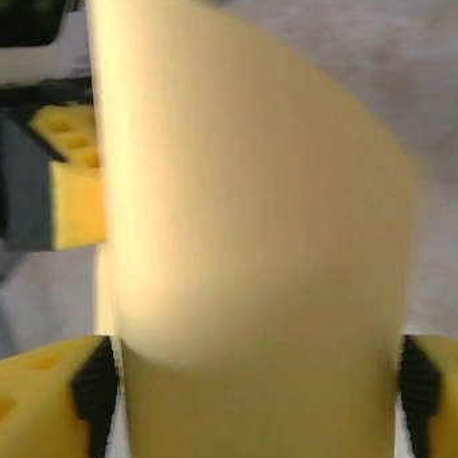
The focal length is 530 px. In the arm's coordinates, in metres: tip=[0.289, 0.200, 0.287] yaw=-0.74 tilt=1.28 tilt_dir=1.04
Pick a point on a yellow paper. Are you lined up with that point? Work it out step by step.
Yellow paper: at (260, 189)
Spot straight below the gripper: (259, 360)
Offset right in the picture ≈ 0.019 m
Offset up in the picture ≈ 0.012 m
Picture right, in the arm's axes = (cos(yaw), sin(yaw)) = (cos(-0.74), sin(-0.74)) = (0.738, -0.674)
Picture up, in the arm's axes = (-sin(yaw), cos(yaw)) = (0.674, 0.738)
Move = offset right * picture right + offset up * picture up = 0.019 * (0.738, -0.674) + 0.012 * (0.674, 0.738) = (0.022, -0.004) m
Target = tip + move = (0.289, 0.200) + (0.022, -0.004) = (0.311, 0.196) m
Distance to move = sqrt(0.022^2 + (-0.004)^2) = 0.022 m
Lined up (within 0.02 m)? 0.022 >= 0.02, so no
